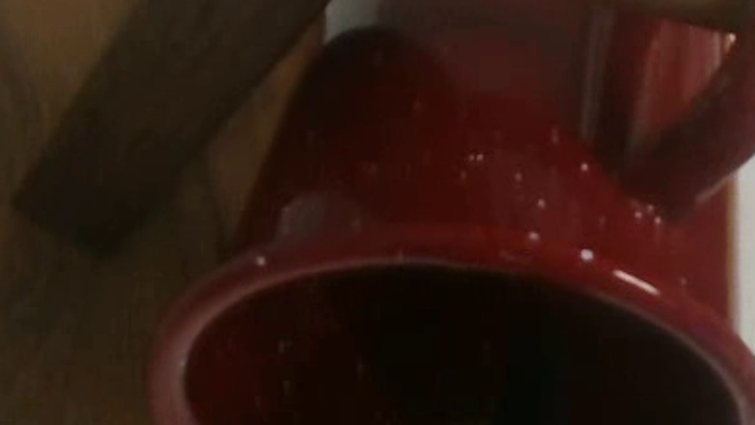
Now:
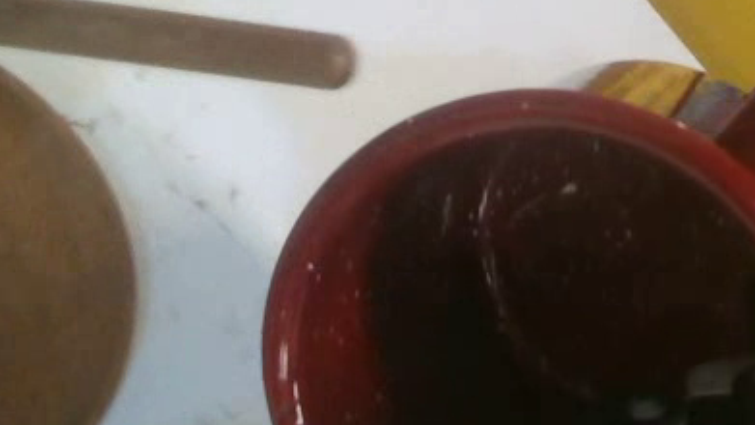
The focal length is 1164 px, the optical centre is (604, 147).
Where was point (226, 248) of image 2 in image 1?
hidden
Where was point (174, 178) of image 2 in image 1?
hidden
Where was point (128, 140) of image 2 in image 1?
hidden
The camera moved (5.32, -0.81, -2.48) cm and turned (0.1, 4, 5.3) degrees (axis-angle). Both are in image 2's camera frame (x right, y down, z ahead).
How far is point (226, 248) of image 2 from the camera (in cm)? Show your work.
In image 1: hidden, so can't triangulate
Estimated depth ≈ 35.0 cm
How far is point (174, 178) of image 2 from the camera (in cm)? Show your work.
In image 1: hidden, so can't triangulate
Estimated depth ≈ 35.1 cm
